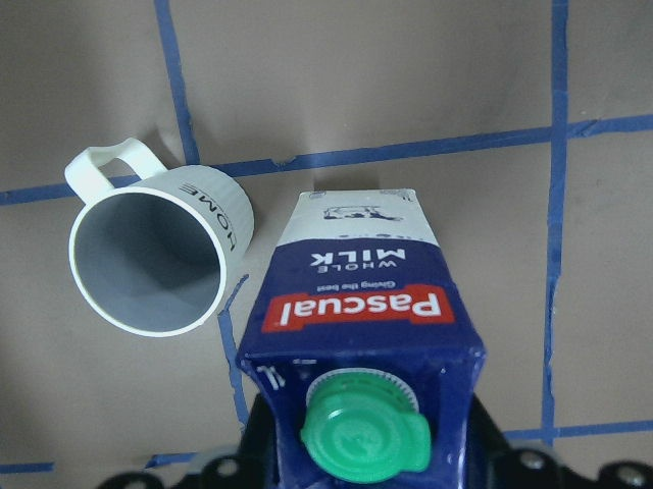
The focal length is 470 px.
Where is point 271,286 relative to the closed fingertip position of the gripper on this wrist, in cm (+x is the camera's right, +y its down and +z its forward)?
(-3.2, -4.4, 0.6)

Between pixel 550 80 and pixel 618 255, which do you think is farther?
pixel 618 255

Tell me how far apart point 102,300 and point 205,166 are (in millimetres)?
111

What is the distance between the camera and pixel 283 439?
0.404ft

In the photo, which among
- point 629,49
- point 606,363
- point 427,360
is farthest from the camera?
point 606,363

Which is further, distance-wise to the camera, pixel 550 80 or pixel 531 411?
pixel 531 411

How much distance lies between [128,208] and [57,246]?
10.4cm

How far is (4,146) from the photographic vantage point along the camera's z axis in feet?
1.072

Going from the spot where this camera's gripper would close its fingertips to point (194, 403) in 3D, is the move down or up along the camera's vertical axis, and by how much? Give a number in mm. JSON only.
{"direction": "down", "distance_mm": 74}

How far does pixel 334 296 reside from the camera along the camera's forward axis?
154mm

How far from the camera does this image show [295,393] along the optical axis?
13.4 cm

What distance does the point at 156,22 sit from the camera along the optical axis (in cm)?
29.8

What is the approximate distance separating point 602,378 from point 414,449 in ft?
1.001

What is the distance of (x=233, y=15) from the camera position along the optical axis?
0.968ft

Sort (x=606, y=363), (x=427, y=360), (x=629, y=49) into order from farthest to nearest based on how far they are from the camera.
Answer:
(x=606, y=363) > (x=629, y=49) > (x=427, y=360)

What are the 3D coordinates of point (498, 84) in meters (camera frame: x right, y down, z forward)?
(0.106, -0.101, 0.302)

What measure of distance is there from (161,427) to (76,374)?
0.082 m

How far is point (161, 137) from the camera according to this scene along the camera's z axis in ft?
1.053

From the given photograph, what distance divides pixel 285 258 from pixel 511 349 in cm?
24.4

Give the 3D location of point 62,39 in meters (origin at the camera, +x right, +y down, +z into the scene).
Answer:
(-0.175, -0.131, 0.303)

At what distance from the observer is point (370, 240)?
197 mm

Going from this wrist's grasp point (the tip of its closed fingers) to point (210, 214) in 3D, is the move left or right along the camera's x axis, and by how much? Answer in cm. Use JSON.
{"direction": "left", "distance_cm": 7.6}

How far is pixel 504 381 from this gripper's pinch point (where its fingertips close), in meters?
0.248

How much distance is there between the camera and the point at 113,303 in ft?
0.867

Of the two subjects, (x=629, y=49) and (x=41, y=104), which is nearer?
(x=629, y=49)

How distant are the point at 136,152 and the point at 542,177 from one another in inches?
10.57

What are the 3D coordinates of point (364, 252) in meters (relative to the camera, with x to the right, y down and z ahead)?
(0.013, 0.004, 0.185)
